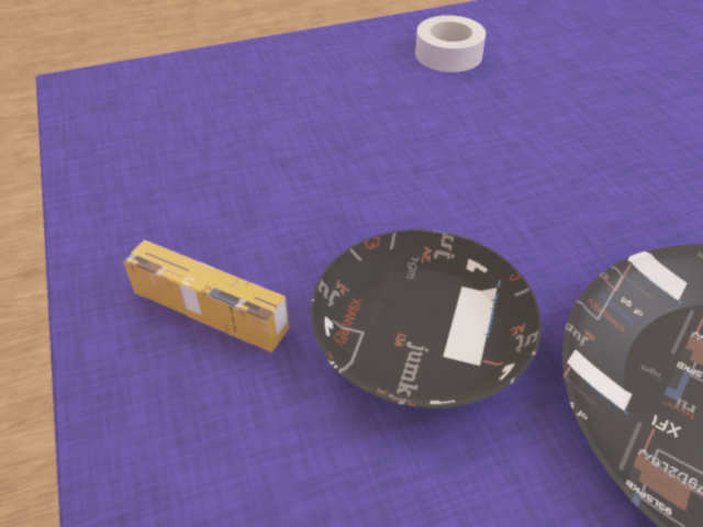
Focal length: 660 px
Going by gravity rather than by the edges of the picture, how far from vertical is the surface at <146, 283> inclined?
0°

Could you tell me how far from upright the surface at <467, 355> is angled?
90°

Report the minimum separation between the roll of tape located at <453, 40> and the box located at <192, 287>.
261 millimeters

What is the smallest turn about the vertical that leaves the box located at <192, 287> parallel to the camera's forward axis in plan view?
63°

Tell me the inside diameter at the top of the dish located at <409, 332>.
104 millimeters

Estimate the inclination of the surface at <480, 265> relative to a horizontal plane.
49°

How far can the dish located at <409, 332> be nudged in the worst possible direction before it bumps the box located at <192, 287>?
12 millimeters

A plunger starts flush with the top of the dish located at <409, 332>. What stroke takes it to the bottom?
15 millimeters

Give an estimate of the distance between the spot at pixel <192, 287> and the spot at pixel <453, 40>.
319 millimeters

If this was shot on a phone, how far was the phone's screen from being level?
44°

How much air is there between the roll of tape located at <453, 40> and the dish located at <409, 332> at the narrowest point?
196 millimeters

